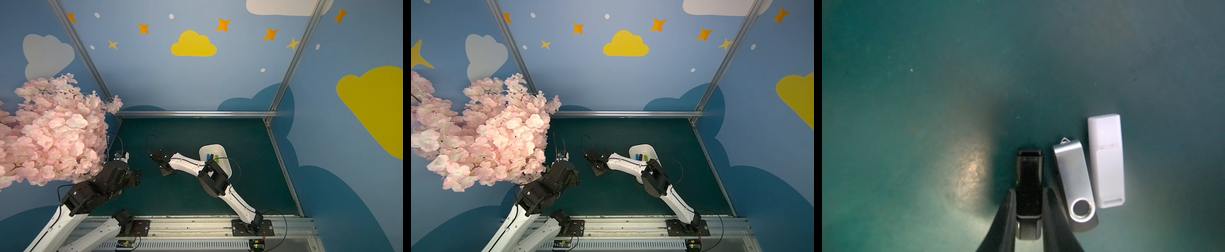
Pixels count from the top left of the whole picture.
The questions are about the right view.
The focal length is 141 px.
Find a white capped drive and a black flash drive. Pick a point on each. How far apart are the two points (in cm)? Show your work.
White capped drive: pixel (1106, 161), depth ≈ 8.8 cm
Black flash drive: pixel (1029, 172), depth ≈ 8.4 cm
Offset in the image plane ≈ 4.9 cm
Depth offset = 8.8 - 8.4 = 0.4 cm
Distance = √(offset in the image plane² + depth offset²) = √(4.9² + 0.4²) = 4.9 cm
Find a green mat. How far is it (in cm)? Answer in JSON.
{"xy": [909, 109], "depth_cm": 8.6}
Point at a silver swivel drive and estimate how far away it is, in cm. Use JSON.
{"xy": [1073, 174], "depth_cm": 8.6}
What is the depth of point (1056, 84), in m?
0.089
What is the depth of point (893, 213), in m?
0.093
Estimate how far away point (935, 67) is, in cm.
8.4
